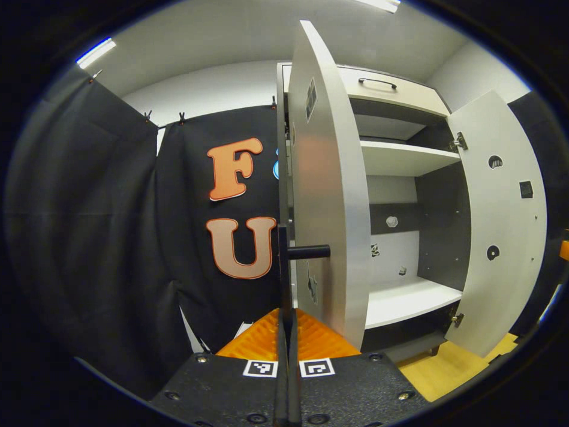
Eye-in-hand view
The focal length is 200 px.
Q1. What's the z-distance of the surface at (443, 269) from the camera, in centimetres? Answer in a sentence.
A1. The estimated depth of the surface at (443, 269) from the camera is 42.5 centimetres.

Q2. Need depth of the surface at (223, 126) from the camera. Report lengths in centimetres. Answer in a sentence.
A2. The distance from the camera to the surface at (223, 126) is 83.7 centimetres.

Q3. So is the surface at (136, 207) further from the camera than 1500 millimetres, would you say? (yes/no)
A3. No.

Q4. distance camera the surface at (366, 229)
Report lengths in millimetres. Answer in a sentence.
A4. In camera coordinates, the surface at (366, 229) has a depth of 96 millimetres.

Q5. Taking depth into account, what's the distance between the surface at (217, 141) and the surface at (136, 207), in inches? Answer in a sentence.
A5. The distance of the surface at (217, 141) from the surface at (136, 207) is about 19.8 inches.

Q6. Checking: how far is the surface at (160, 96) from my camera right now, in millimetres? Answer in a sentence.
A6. Looking through the camera, the surface at (160, 96) is about 1154 millimetres away.

